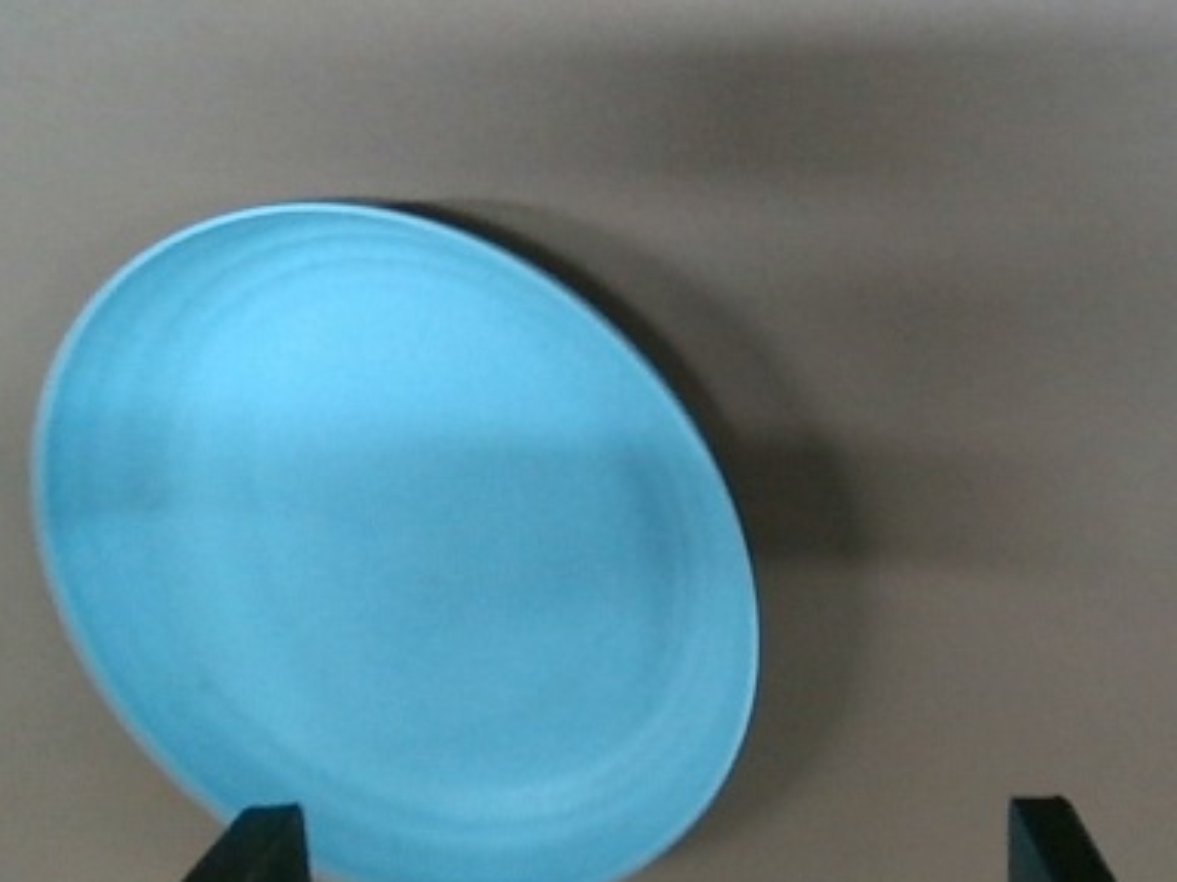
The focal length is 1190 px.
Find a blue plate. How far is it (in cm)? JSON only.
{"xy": [388, 533], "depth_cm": 33.0}
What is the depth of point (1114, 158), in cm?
25.7
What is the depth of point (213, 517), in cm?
33.8
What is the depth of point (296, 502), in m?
0.33
